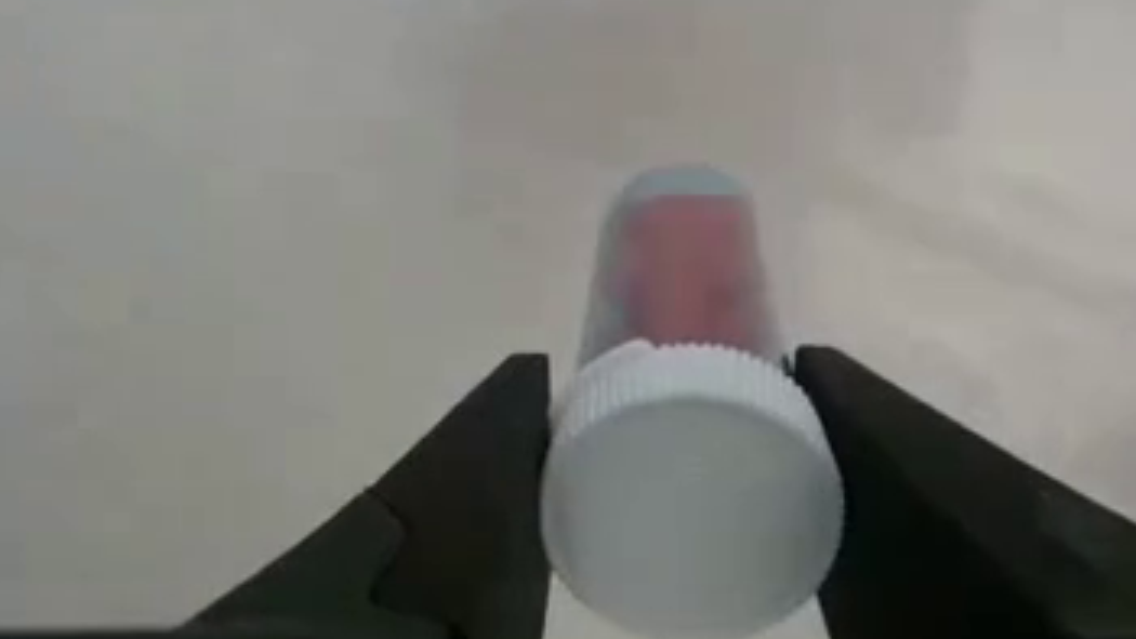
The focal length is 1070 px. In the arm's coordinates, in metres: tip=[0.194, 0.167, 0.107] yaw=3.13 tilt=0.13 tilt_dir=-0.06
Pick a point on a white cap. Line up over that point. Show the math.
White cap: at (696, 481)
Where the gripper would land: (694, 408)
Error right in the image ≈ 0.001 m
Error up in the image ≈ 0.007 m (measured parallel to the ground, though from here the point appears below the landing spot)
Image right, in the arm's axes = (cos(yaw), sin(yaw)) = (cos(3.13), sin(3.13)) = (-1.000, 0.012)
Image up, in the arm's axes = (-sin(yaw), cos(yaw)) = (-0.012, -1.000)
Move = error right × image right + error up × image up = 0.001 × (-1.000, 0.012) + 0.007 × (-0.012, -1.000) = (-0.001, -0.007) m
Target = tip + move = (0.194, 0.167) + (-0.001, -0.007) = (0.193, 0.160) m
Distance to move = √((-0.001)² + (-0.007)²) = 0.007 m
Lined up to begin with (within 0.02 m)? 0.007 < 0.02, so yes
